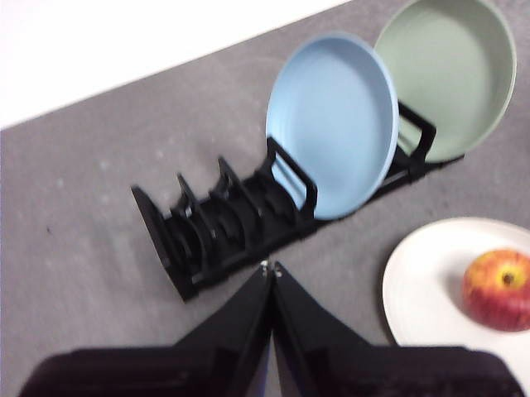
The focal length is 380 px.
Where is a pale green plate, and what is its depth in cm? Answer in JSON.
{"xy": [445, 50], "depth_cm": 45.3}
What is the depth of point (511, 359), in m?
0.34
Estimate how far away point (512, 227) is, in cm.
41.2
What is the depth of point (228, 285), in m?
0.41
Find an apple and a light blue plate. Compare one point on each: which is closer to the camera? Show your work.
Apple: at (495, 284), depth ~ 32.6 cm
Light blue plate: at (334, 115), depth ~ 43.0 cm
Comparison: 32.6 < 43.0
Closer to the camera: apple
